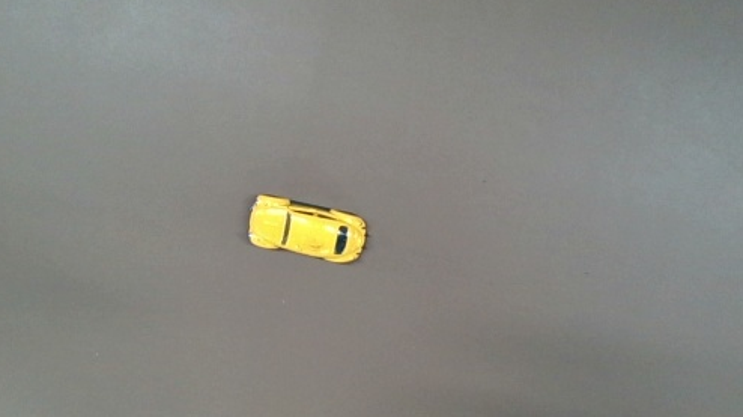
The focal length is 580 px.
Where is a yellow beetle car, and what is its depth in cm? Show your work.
Location: (310, 231)
Edges: (249, 218), (364, 241)
Size in the image = √((364 − 249)² + (241 − 218)²) = 117 px
Real size ≈ 10.5 cm
Distance from the camera = focal length × real size ÷ size in the image = 580 × 10.5 ÷ 117 = 52.1 cm
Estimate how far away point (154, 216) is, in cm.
55.5
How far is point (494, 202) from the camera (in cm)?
53.4
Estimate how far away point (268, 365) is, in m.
0.57
